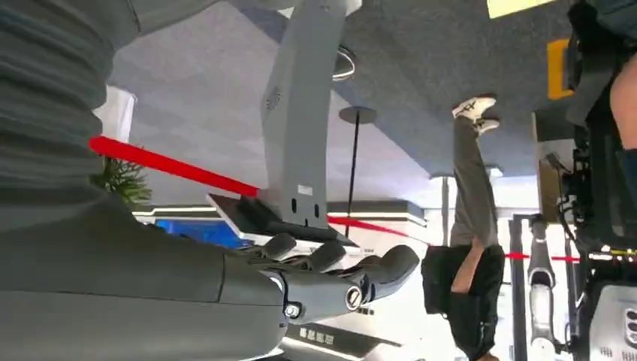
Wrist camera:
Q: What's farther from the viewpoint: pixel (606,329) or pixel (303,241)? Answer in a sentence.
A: My answer is pixel (606,329).
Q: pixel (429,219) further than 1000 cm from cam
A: Nope.
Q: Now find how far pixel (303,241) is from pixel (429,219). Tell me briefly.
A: About 455 cm, straight-line.
